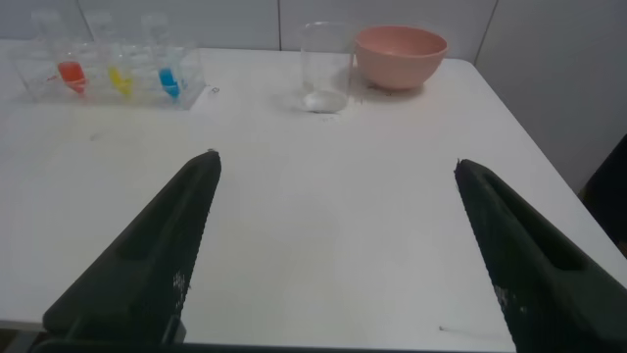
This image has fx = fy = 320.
Tell me the distance from the viewpoint to pixel (471, 87).
(A) 0.545 m (B) 4.590 m (C) 2.256 m (D) 1.109 m
Answer: (A) 0.545 m
Tell me the distance from the viewpoint to pixel (470, 303).
(A) 0.253 m (B) 0.084 m (C) 0.048 m (D) 0.145 m
Answer: (A) 0.253 m
Tell me the distance from the viewpoint to pixel (63, 262).
(A) 0.538 m (B) 0.139 m (C) 0.274 m (D) 1.059 m
Answer: (C) 0.274 m
Tell me the distance from the viewpoint to pixel (405, 167).
(A) 1.327 m (B) 0.380 m (C) 0.203 m (D) 0.710 m
Answer: (B) 0.380 m
Tell me the distance from the viewpoint to pixel (434, 63).
(A) 0.221 m (B) 0.466 m (C) 0.049 m (D) 0.104 m
Answer: (B) 0.466 m
Tell me the distance from the viewpoint to pixel (258, 328).
(A) 0.236 m (B) 0.499 m
Answer: (A) 0.236 m
